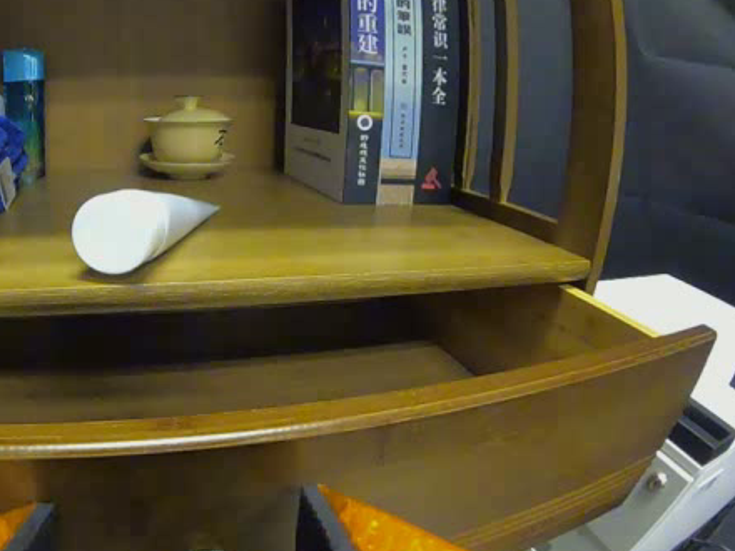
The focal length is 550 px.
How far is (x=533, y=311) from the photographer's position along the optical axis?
1.217ft

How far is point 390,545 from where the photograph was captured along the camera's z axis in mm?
116

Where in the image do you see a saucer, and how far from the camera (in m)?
(184, 172), 0.474 m

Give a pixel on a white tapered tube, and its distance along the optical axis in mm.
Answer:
(137,231), 214 mm

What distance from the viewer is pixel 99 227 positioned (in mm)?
207

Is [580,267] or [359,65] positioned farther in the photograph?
[359,65]

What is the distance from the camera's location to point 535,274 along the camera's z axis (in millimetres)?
331

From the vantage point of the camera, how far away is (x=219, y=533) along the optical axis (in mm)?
139

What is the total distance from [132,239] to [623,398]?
0.221m

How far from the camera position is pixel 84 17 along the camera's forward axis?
17.67 inches

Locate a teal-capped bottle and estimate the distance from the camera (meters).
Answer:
(25, 106), 0.407 meters

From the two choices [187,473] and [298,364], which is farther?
[298,364]

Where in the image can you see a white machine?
(722, 399)

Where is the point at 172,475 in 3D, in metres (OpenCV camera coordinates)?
(-0.047, 0.060, 0.126)

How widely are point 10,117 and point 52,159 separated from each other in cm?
8.9

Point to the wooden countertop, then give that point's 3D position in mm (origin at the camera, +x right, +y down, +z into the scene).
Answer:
(358, 261), at (-5, -9, 293)

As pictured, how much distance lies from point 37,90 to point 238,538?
47.4cm

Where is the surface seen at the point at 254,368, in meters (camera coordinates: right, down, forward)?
(-0.082, 0.079, 0.397)

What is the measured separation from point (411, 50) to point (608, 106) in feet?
0.573

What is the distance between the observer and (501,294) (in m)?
0.399

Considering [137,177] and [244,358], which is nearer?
[244,358]

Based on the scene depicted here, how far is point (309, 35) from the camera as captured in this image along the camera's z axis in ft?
1.515
